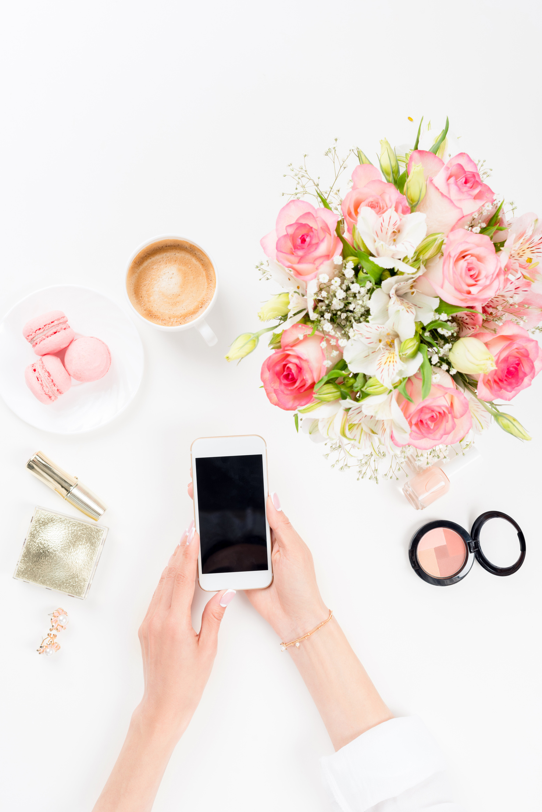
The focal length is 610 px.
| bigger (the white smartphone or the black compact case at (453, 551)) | The white smartphone |
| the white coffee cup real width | 78 mm |
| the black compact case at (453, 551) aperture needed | 56 mm |
